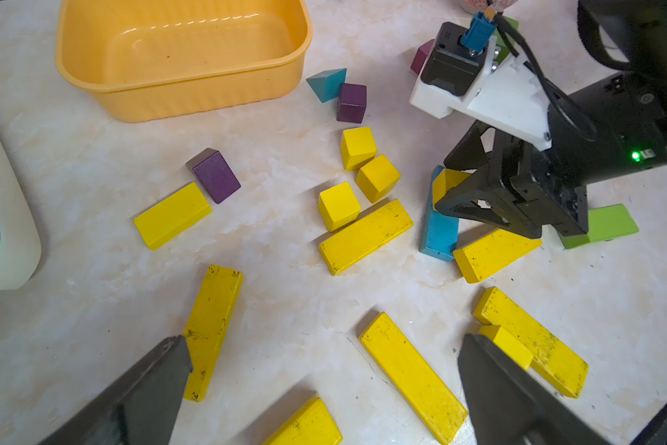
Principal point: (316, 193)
Q1. What would the coordinates of the yellow bar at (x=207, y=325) be in the camera's reference frame (x forward, y right, z down), in m?
A1. (0.237, -0.091, 0.104)

